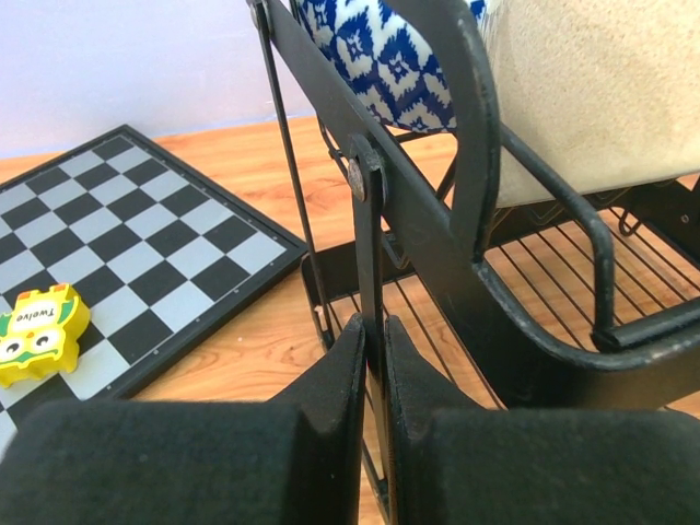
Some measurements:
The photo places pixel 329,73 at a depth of 13.1 centimetres.
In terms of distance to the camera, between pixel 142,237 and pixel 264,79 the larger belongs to pixel 264,79.
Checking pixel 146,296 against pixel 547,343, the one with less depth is pixel 547,343.
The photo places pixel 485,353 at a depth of 9.3 centimetres.
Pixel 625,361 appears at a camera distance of 7.4 centimetres.
